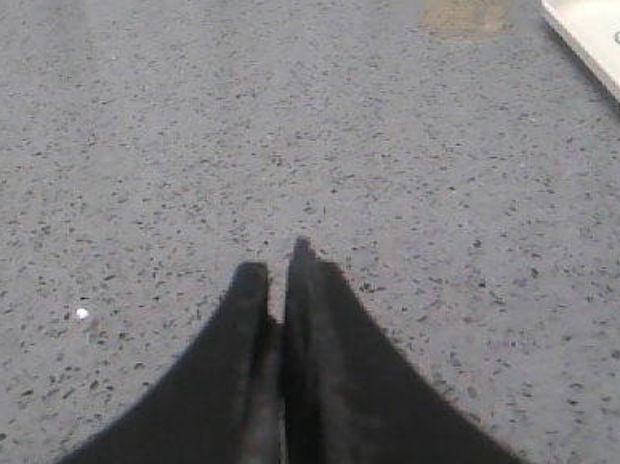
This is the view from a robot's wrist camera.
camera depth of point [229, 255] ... 24.6 centimetres
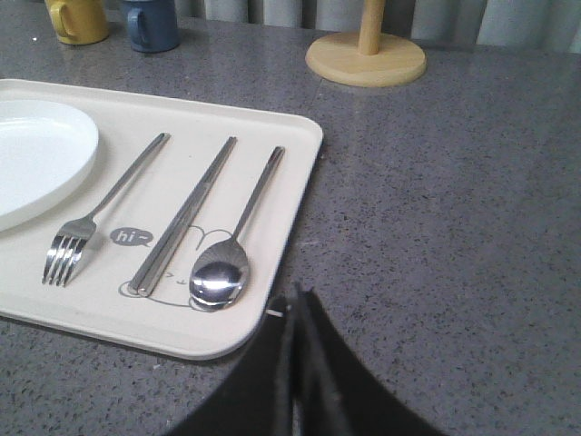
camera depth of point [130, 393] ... 23.8 centimetres
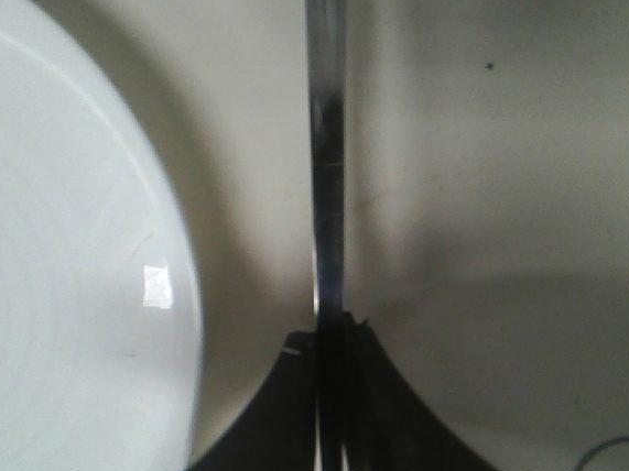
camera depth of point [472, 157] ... 12.6 centimetres
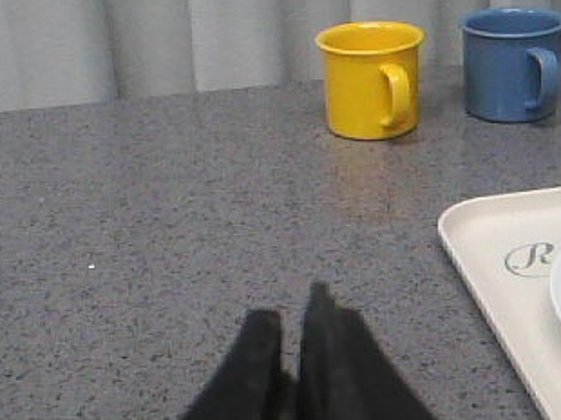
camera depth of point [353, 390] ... 9.4 centimetres
